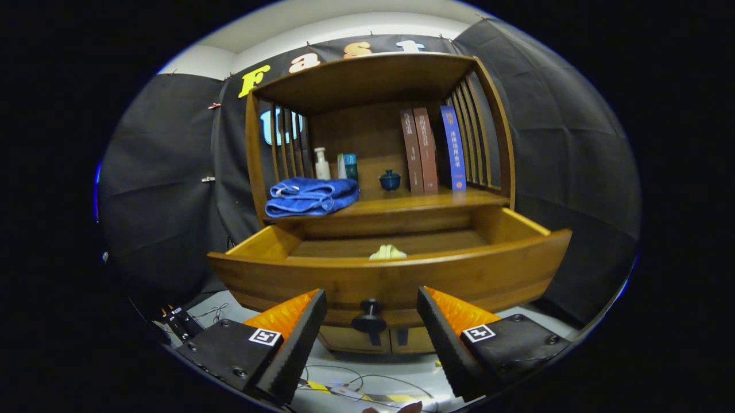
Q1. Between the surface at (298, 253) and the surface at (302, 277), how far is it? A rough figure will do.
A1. Roughly 27 cm

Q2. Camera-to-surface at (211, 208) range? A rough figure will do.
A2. Roughly 100 cm

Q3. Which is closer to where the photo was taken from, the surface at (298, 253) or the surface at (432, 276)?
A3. The surface at (432, 276)

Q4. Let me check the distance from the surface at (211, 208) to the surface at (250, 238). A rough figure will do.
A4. Roughly 116 cm

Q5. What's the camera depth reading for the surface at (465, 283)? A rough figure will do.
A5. Roughly 16 cm

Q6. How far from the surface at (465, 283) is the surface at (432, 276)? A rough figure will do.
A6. Roughly 4 cm

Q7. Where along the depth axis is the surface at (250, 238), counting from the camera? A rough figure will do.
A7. Roughly 31 cm

